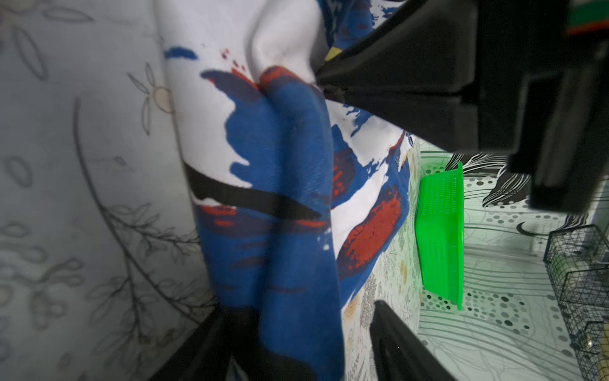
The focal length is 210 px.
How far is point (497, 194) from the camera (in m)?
0.641
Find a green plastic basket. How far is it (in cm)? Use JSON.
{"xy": [438, 224], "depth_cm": 50.3}
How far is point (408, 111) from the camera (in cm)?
7.8
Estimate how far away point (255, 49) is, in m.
0.089
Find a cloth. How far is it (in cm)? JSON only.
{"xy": [299, 172], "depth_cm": 8.6}
